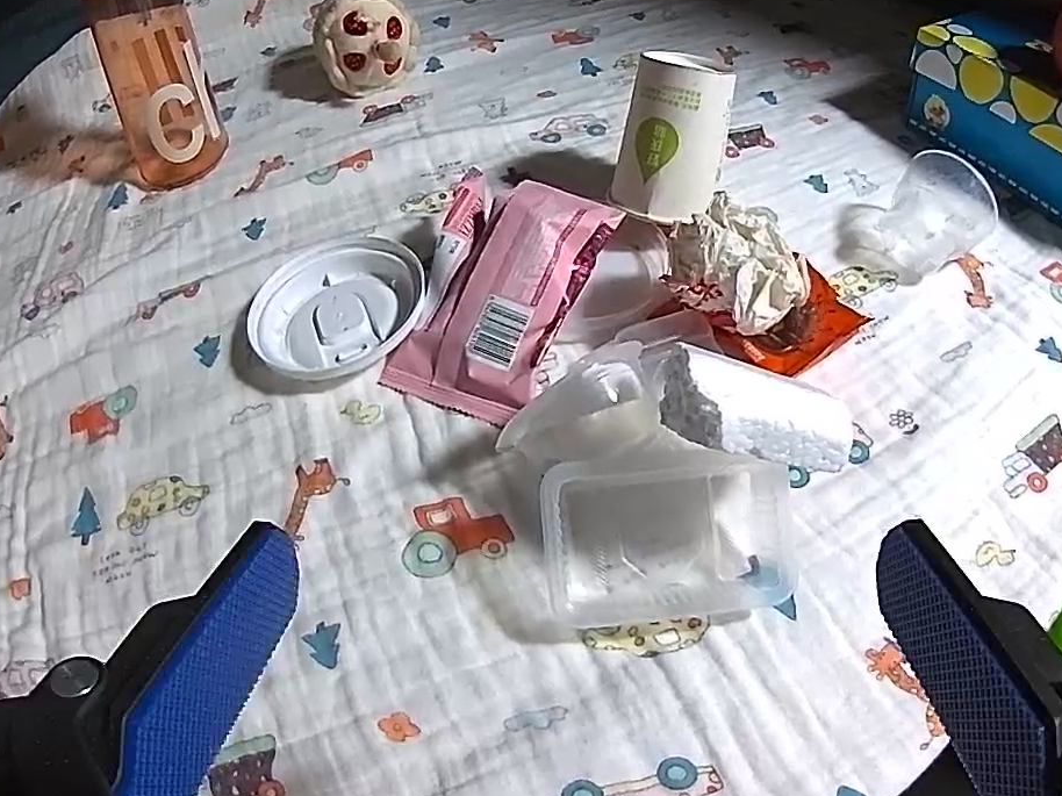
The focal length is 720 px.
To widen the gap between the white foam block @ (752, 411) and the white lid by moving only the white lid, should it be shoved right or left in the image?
Left
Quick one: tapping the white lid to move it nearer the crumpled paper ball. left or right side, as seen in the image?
Left
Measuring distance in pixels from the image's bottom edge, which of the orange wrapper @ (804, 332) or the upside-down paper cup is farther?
The upside-down paper cup
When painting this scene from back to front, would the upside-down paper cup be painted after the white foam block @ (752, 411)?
No
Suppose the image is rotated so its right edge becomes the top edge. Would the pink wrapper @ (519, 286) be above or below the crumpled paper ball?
Below
